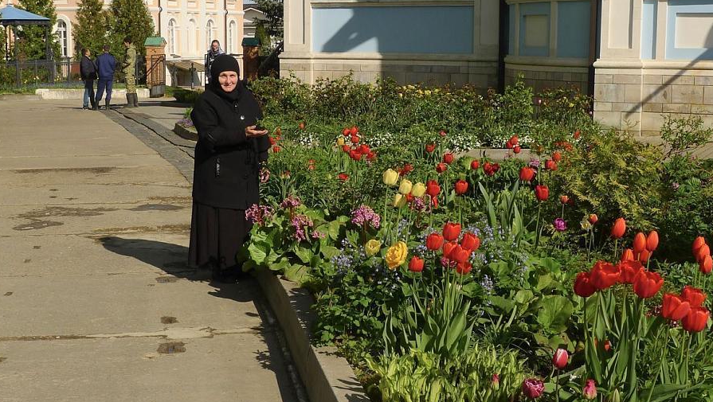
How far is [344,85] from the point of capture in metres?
17.0

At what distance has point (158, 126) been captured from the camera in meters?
21.8

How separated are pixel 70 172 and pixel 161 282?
6.98 metres

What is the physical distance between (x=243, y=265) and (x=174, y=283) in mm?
613

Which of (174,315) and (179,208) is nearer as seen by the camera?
(174,315)

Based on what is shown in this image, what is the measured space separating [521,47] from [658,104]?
10.4ft

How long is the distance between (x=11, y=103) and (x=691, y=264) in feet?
93.8

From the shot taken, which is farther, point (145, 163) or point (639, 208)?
point (145, 163)

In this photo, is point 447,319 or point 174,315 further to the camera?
point 174,315

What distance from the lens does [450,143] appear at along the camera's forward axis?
12.3m

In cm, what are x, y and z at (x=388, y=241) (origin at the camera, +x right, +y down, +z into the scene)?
(17, 22, 600)

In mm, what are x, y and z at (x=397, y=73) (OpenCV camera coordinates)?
(789, -2475, 21857)

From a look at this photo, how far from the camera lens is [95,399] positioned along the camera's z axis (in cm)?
529

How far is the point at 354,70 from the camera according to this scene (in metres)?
22.0

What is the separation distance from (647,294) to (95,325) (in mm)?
3817

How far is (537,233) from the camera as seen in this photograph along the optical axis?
272 inches

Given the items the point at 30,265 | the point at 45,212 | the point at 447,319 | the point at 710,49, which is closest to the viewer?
the point at 447,319

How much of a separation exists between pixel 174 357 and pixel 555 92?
9978mm

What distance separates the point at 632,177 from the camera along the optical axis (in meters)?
7.45

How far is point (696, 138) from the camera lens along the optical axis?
10.1 meters

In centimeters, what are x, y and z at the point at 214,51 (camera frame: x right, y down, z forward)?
(-371, -392, 2944)

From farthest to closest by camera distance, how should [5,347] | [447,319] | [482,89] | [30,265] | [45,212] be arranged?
1. [482,89]
2. [45,212]
3. [30,265]
4. [5,347]
5. [447,319]

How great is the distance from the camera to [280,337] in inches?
252
